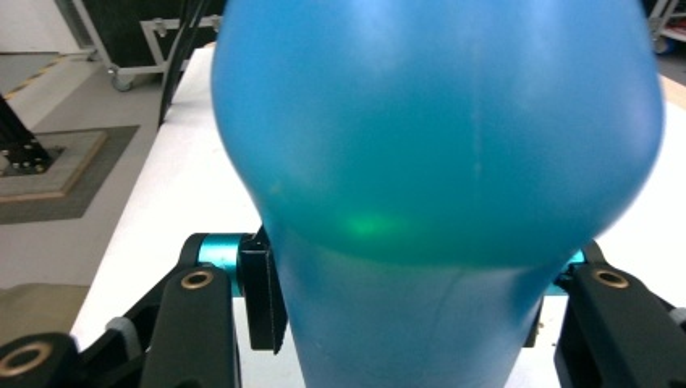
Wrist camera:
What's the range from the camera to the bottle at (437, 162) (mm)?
The depth is 43 mm.
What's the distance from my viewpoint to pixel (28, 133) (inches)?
Roughly 55.3 in from the viewpoint.
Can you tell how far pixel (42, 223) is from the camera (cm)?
I'd estimate 122.9 cm.
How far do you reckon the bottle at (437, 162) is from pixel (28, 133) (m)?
Just about 1.880 m.
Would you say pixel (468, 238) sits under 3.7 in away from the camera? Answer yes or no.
Yes
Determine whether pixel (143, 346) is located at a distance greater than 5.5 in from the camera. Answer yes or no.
No
